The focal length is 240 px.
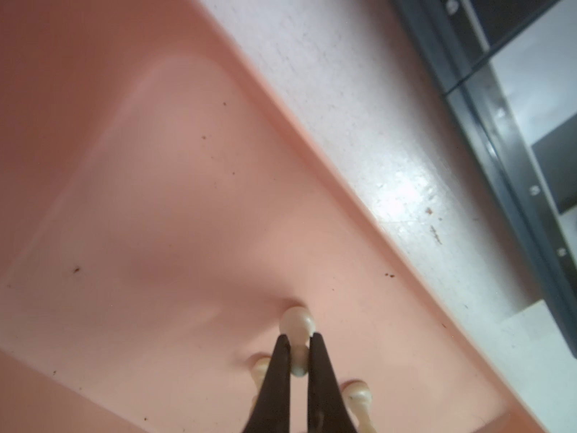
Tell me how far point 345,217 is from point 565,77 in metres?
0.07

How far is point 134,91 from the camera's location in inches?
3.14

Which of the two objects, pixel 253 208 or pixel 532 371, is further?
pixel 532 371

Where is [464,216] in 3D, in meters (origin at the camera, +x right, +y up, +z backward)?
(0.072, 0.000, -0.098)

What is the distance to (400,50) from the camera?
7.7 cm

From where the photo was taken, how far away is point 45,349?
124 millimetres

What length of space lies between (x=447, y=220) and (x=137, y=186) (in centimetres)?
12.3

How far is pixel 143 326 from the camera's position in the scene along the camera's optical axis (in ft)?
0.39

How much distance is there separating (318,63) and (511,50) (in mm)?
51

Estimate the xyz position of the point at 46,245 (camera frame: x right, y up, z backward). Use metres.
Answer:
(-0.099, -0.011, -0.101)

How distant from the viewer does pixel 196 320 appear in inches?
4.54

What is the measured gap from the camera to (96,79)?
8.0 cm

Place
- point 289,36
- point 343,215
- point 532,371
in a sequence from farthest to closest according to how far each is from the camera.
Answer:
point 532,371, point 343,215, point 289,36

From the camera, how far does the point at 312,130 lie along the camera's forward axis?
8.6cm

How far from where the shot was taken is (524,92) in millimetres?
63

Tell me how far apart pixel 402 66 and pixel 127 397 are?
19.8 centimetres

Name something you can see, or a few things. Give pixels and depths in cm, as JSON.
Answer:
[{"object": "pink tray", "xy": [96, 188], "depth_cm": 9.2}]

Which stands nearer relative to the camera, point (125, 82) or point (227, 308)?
point (125, 82)
